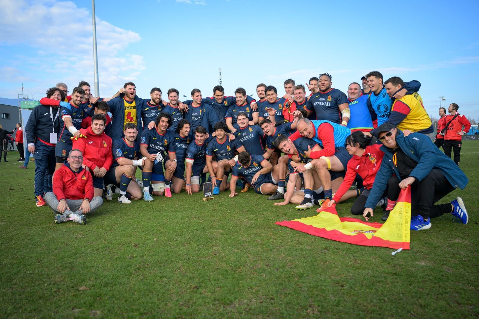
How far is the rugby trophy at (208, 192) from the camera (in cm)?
579.3
